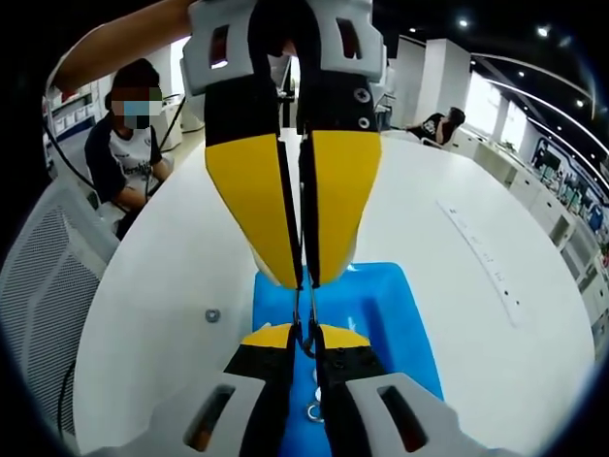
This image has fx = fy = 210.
Query: Need depth of the spot at pixel 212,290 from the camera.
Result: 0.192 m
Query: Compare the depth of the spot at pixel 195,319 and the spot at pixel 174,109. Which is farther?
Result: the spot at pixel 174,109
Query: Straight-line distance, the spot at pixel 167,121 to the spot at pixel 359,290?
Result: 3.476 m
Query: Which is nearer to us in this shot, the spot at pixel 325,338 or the spot at pixel 359,290?
Result: the spot at pixel 325,338
Query: The spot at pixel 167,121 is how far from the camera?
Result: 2.308 m
